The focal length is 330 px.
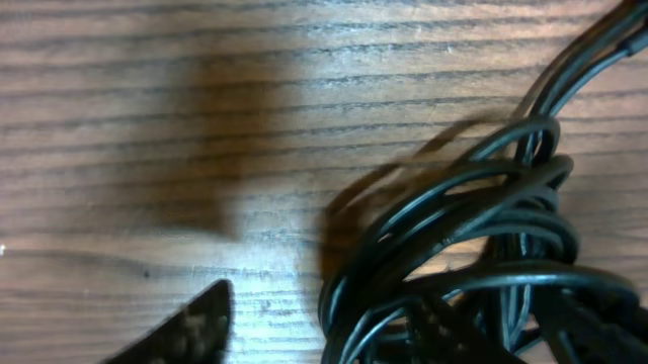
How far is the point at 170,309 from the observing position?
0.12 metres

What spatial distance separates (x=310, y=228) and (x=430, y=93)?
2.42 inches

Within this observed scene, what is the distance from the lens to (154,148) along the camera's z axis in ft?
0.32

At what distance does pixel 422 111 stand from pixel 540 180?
44 mm

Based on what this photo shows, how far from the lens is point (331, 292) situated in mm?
107

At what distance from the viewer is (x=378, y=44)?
0.10m

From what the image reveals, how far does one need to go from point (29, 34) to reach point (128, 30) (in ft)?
0.08

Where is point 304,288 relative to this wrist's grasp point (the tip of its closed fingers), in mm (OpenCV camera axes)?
(-7, 6, 28)

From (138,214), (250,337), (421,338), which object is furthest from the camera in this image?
(250,337)

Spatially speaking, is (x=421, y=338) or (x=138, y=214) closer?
(x=421, y=338)

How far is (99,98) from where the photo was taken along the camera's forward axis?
9.2 cm

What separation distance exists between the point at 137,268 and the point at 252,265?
1.49 inches

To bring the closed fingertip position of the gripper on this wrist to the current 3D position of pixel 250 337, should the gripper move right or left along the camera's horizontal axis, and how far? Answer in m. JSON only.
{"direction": "left", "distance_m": 0.028}

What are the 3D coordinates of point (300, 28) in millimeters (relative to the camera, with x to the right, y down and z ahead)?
(-7, -45, 96)

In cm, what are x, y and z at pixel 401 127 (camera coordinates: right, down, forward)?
(2.6, -1.9, 11.1)

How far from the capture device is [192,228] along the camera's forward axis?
10.8 cm

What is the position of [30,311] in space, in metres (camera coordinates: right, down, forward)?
(-0.097, 0.042, 0.107)

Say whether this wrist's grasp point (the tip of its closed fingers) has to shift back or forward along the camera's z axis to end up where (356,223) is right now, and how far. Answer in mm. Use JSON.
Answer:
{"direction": "forward", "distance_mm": 23}

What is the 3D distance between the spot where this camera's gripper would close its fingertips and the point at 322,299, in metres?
0.02

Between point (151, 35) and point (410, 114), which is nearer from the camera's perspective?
point (151, 35)

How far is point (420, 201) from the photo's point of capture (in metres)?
0.10

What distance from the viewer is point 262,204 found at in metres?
0.11

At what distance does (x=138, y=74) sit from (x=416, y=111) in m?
0.09

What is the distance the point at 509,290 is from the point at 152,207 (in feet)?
0.41

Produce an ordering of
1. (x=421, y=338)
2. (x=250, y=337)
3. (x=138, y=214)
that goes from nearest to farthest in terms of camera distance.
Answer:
(x=421, y=338) < (x=138, y=214) < (x=250, y=337)

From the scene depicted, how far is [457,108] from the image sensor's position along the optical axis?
112 millimetres
